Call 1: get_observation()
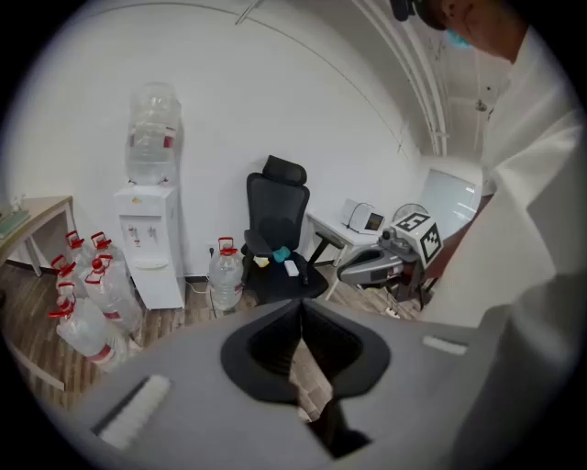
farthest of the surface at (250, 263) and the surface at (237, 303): the surface at (237, 303)
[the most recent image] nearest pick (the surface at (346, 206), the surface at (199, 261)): the surface at (199, 261)
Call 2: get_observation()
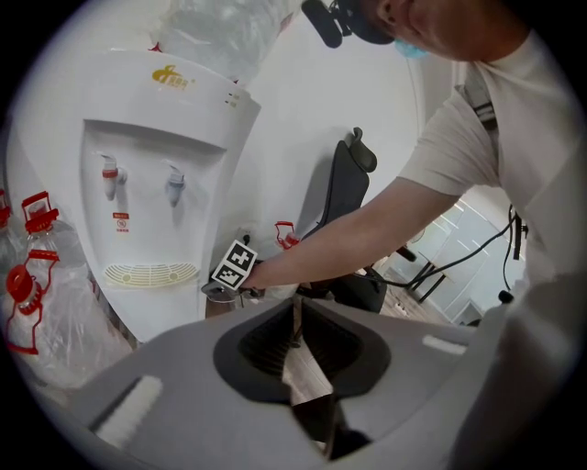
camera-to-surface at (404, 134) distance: 95.8 centimeters
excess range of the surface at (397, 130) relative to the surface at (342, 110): 31.5 centimeters
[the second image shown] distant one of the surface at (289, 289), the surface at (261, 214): the surface at (261, 214)
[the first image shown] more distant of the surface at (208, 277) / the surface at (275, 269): the surface at (208, 277)
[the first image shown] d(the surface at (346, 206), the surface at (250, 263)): 100.0 centimeters
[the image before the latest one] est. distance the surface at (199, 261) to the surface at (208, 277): 18.9 centimeters
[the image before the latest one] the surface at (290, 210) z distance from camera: 105.1 centimeters
